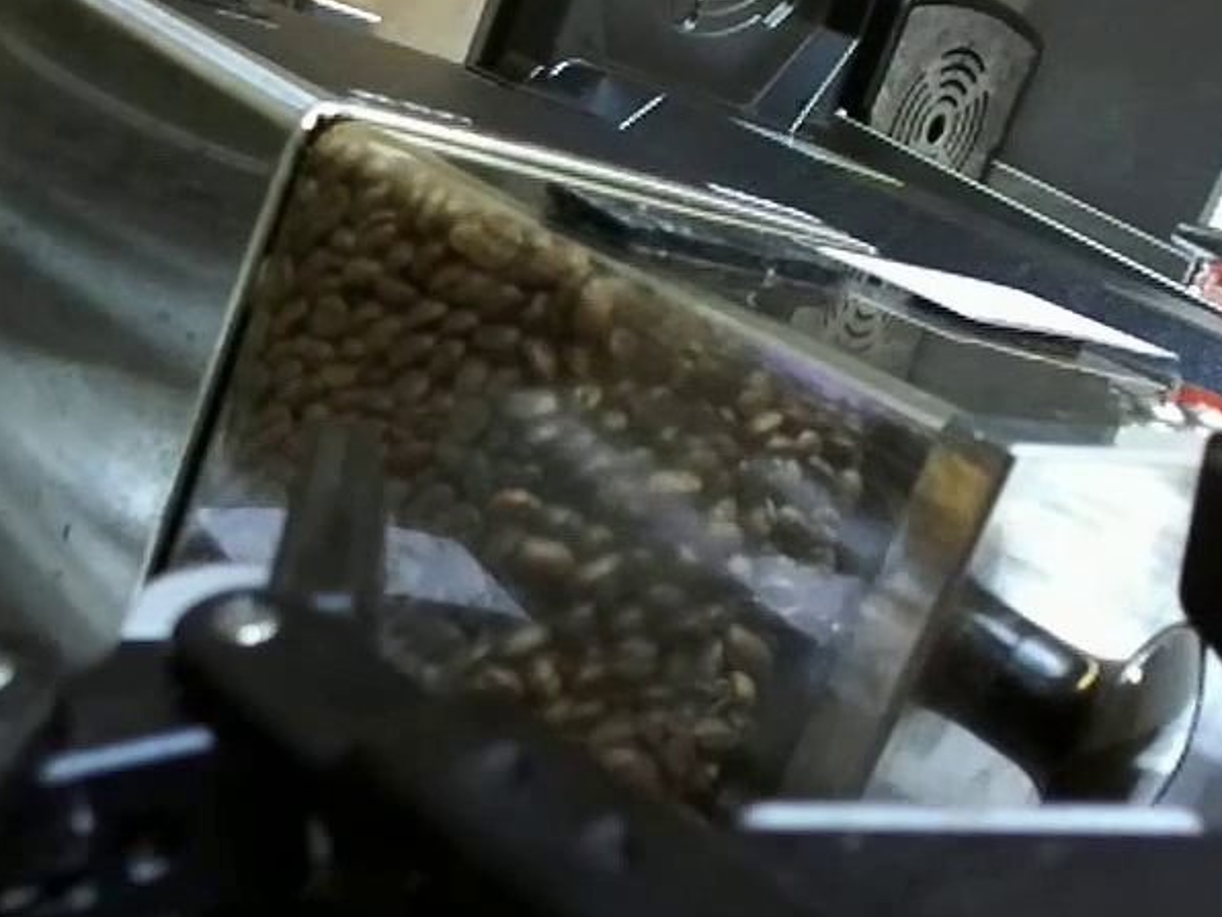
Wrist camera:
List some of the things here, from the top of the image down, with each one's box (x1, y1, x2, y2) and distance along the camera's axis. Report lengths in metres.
- coffee bean dispenser: [166, 115, 1009, 814]; 0.210 m
- black cylindrical object: [916, 585, 1206, 804]; 0.196 m

